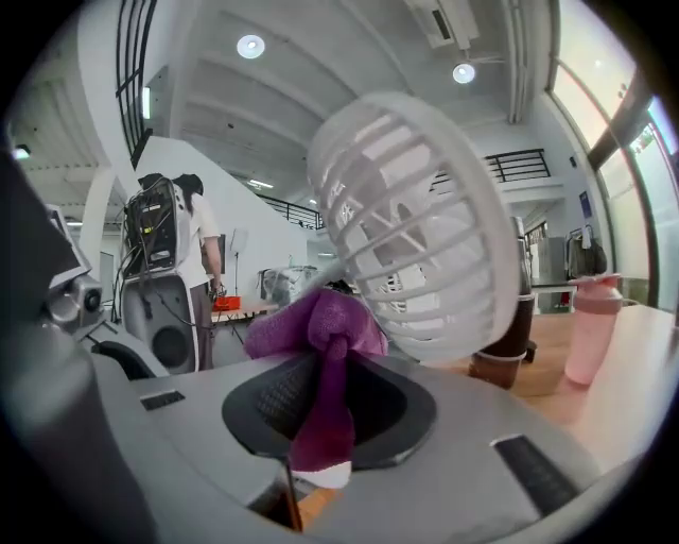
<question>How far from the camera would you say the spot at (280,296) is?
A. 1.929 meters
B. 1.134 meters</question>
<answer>A</answer>
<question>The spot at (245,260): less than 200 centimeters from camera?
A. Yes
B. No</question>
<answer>B</answer>
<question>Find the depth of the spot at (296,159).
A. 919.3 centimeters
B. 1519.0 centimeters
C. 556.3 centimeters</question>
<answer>C</answer>
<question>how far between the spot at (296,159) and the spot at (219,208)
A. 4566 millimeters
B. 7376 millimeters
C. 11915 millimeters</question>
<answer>A</answer>
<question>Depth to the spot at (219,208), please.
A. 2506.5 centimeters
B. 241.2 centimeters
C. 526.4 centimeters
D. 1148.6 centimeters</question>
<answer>B</answer>
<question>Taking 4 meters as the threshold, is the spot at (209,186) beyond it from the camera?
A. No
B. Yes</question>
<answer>A</answer>
